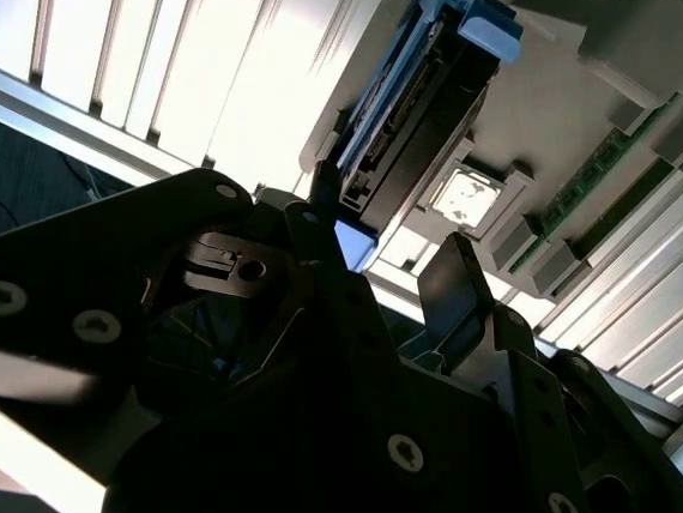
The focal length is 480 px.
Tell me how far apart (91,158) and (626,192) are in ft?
1.171

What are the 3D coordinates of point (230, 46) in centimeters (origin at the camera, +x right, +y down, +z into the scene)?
(-6.6, -12.5, 28.3)

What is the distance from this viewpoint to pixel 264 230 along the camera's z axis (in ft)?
0.354

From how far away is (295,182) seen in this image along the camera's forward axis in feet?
1.068

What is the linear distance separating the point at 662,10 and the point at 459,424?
0.128 meters

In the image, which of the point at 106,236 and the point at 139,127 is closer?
the point at 106,236

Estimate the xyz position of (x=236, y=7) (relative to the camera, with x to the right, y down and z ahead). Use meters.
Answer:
(-0.060, -0.142, 0.271)

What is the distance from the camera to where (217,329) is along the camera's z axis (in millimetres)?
1474

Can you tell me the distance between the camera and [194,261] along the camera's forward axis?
99mm

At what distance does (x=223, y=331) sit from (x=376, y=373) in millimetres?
1464

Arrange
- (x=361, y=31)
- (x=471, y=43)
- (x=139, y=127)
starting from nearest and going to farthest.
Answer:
(x=471, y=43)
(x=361, y=31)
(x=139, y=127)

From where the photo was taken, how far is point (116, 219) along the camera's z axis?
0.279 ft

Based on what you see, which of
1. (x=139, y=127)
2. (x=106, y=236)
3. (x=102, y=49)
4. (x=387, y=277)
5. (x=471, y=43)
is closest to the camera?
(x=106, y=236)

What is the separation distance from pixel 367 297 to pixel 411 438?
0.031 m

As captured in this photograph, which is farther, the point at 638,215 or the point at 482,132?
the point at 638,215

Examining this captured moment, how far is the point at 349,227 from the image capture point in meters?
0.157

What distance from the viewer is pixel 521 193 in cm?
29.5

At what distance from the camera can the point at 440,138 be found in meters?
0.144

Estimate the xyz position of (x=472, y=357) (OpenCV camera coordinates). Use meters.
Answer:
(0.032, 0.024, 0.113)

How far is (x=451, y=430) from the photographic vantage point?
0.256 ft

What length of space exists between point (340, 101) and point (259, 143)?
0.063 metres

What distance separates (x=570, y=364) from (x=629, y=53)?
0.301 ft
